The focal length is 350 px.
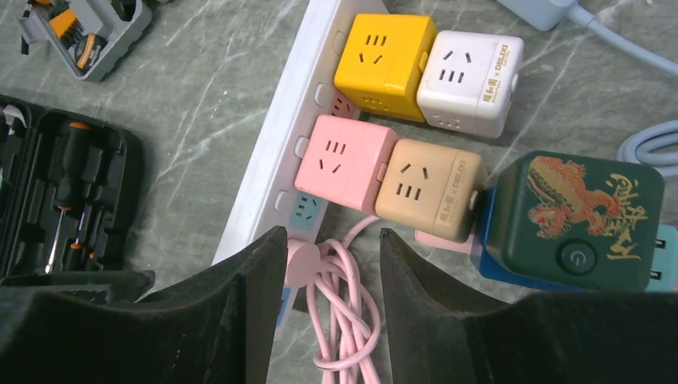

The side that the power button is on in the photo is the right.
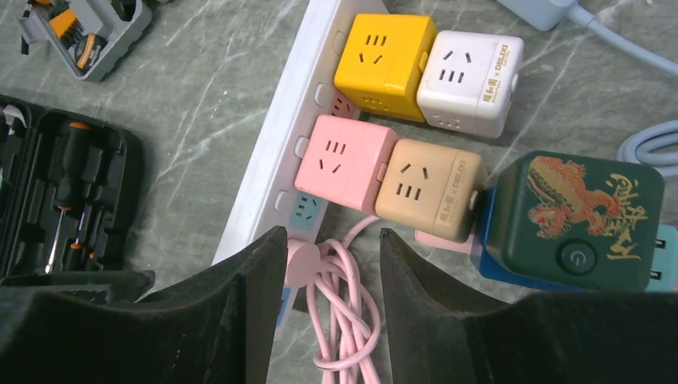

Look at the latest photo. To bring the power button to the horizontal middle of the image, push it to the left.
